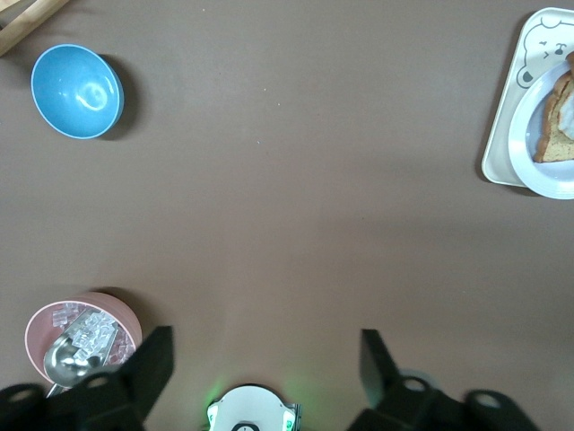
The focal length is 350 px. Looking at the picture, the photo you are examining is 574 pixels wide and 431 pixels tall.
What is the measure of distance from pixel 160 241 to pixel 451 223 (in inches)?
20.95

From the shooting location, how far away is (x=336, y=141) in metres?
0.58

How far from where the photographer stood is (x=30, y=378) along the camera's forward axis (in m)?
0.74

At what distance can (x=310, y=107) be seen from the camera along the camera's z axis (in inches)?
22.47

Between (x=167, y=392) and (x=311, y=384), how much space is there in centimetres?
31.1

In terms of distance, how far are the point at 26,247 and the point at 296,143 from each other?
0.55 m

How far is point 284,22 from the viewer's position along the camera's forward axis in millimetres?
536

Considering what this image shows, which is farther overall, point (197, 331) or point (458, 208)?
point (197, 331)

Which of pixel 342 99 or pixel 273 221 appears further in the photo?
pixel 273 221

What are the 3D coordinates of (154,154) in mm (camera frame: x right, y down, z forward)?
(-233, -111, 599)

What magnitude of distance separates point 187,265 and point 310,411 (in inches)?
16.38

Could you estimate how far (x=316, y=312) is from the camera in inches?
26.71

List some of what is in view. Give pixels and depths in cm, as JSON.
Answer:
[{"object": "bread", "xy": [554, 135], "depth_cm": 53.9}, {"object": "plate", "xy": [528, 153], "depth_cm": 56.3}]

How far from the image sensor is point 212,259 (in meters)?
0.65

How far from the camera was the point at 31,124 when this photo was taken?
0.59 metres

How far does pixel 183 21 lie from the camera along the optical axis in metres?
0.54

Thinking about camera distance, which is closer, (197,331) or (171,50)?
(171,50)

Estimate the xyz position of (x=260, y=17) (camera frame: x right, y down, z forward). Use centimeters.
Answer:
(-4.5, -31.3, 53.5)
